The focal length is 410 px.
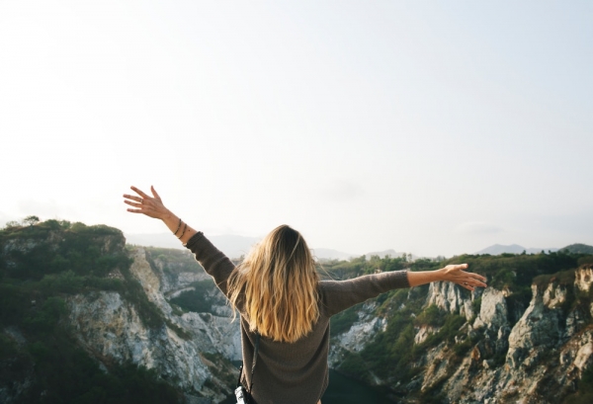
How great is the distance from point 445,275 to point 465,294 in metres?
61.5

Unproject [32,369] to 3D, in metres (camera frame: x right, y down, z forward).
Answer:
(-20.85, 13.25, 32.38)

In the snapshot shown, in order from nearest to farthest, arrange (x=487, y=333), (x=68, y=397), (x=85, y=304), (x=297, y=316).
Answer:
(x=297, y=316)
(x=68, y=397)
(x=85, y=304)
(x=487, y=333)

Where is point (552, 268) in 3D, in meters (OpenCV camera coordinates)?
(32.06, 8.28, 51.31)

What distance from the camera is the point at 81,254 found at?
4597 cm

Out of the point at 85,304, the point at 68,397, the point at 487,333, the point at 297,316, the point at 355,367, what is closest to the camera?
the point at 297,316

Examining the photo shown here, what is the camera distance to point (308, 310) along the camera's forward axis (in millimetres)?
2693

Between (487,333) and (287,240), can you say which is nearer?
(287,240)

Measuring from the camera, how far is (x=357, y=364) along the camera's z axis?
226 ft

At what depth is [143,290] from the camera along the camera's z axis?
50906 millimetres

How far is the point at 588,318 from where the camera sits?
38.0 metres

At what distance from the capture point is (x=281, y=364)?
2.93m

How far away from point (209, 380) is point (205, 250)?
55.7 metres

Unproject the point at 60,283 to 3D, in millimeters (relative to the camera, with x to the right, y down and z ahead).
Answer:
(-23199, 8074, 40406)

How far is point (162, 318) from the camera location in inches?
1997

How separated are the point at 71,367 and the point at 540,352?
42749 millimetres

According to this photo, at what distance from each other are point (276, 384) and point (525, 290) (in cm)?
5349

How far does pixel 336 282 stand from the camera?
298 centimetres

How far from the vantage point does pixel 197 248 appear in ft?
10.4

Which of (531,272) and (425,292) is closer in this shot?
(531,272)

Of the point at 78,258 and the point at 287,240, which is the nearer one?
the point at 287,240

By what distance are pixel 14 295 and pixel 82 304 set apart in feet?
19.5

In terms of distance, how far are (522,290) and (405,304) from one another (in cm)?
2871
